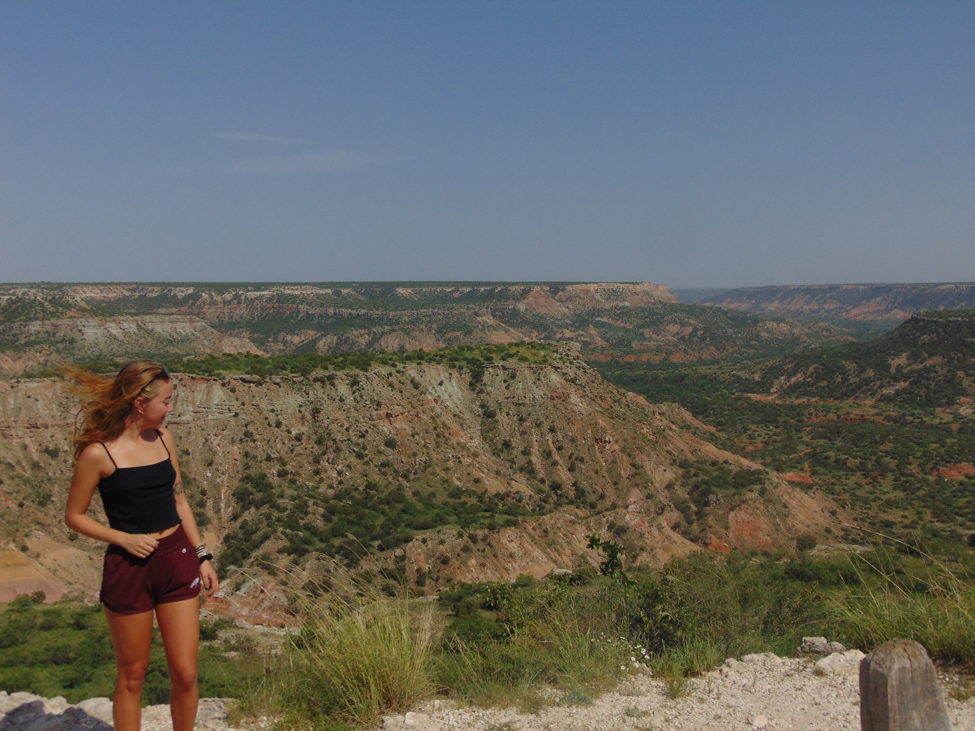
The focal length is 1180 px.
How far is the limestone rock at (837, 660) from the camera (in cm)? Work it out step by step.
Edge pixels: (815, 664), (864, 656)
Actual size ≈ 24.7 cm
Apparent size = sqrt((864 - 815)^2 + (664 - 656)^2) = 50 px
Distance = focal length * actual size / apparent size = 1180 * 24.7 / 50 = 582.9 cm
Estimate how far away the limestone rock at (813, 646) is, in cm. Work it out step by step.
Edge pixels: (799, 646), (831, 649)
Actual size ≈ 16.8 cm
Apparent size = sqrt((831 - 799)^2 + (649 - 646)^2) = 32 px
Distance = focal length * actual size / apparent size = 1180 * 16.8 / 32 = 619.5 cm
